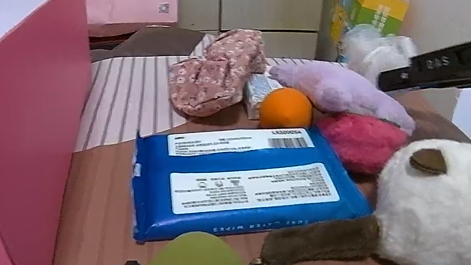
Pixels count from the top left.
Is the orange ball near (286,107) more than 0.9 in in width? yep
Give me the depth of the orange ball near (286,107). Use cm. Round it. 24 cm
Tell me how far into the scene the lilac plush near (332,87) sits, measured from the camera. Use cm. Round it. 22 cm
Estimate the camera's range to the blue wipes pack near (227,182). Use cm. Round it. 20 cm
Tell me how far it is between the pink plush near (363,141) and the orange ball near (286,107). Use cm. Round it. 6 cm
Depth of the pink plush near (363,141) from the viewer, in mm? 215 mm
